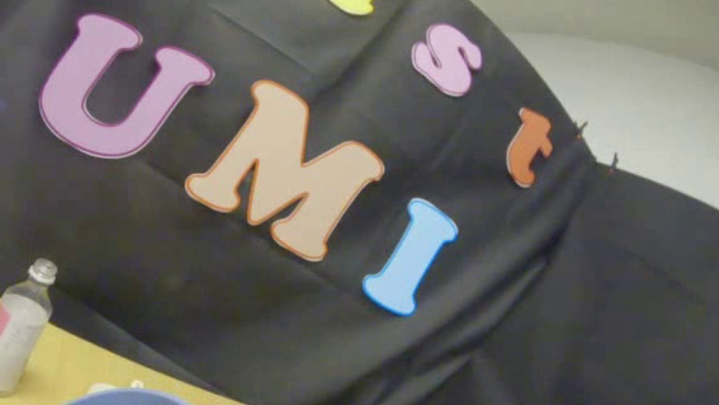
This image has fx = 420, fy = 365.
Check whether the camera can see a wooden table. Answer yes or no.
Yes.

